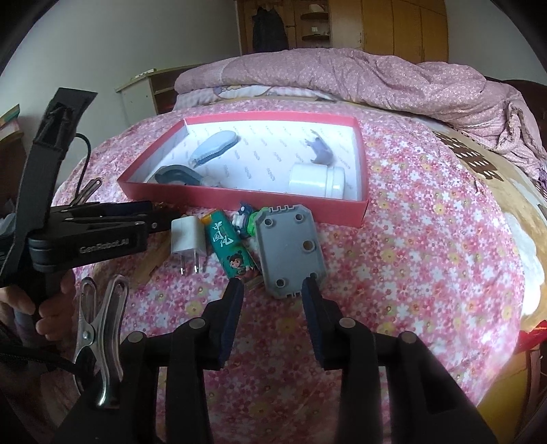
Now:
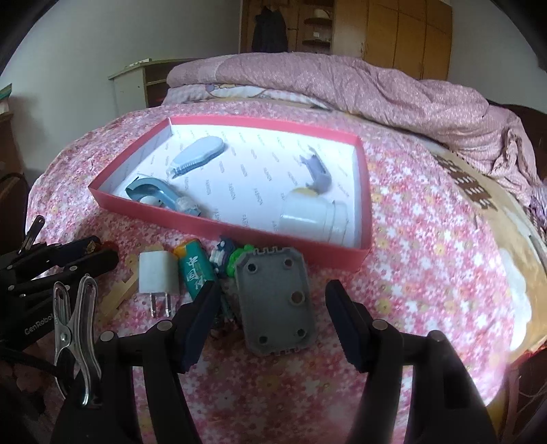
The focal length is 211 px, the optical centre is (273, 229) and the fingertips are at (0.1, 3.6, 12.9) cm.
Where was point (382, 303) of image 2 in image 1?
[386, 253]
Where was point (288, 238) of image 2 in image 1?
[296, 197]
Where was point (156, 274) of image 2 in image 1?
[186, 234]
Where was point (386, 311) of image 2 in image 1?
[390, 260]
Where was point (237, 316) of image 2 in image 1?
[257, 265]
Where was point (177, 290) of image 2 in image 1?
[204, 249]
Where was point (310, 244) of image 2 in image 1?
[316, 200]
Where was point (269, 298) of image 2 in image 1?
[284, 247]
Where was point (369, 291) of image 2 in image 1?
[373, 242]
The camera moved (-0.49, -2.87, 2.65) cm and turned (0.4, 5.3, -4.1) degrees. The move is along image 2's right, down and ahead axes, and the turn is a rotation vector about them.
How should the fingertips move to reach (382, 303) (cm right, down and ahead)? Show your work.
Same point in image 1: (386, 253)
Lens distortion: too large to triangulate
Estimated depth ≈ 13.5 cm
Right of the camera ≈ 8.0 cm
Down from the camera ≈ 5.5 cm
Offset = (right, down, depth) - fingertips = (8.0, 5.5, 13.5) - (0.1, 3.6, 12.9) = (7.9, 1.9, 0.6) cm
Between the fingers? no
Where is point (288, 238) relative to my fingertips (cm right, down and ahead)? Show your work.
Same point in image 1: (296, 197)
Lens distortion: small
With the camera's turn undone = (296, 197) rotated by (-0.4, -5.3, 4.1) degrees = (279, 200)
Shift in y = 200 - 238 = -38 px
Pixels from centre = 200 - 229 = -29 px
Depth = (focal length · move down - pixels from centre · move ahead) / shift = (211 · (-2.87) - (-29) · 2.65) / (-38) = (-605.57 - (-76.85)) / (-38) = -528.72 / (-38) = 13.9 cm
Right of the camera = (x - centre x) · depth / focal length = (288 - 273) · 13.9 / 211 = 1.0 cm
Down from the camera = (y - centre y) · depth / focal length = (238 - 229) · 13.9 / 211 = 0.6 cm
Offset = (right, down, depth) - fingertips = (1.0, 0.6, 13.9) - (0.1, 3.6, 12.9) = (0.9, -3.0, 1.0) cm
Between the fingers? no
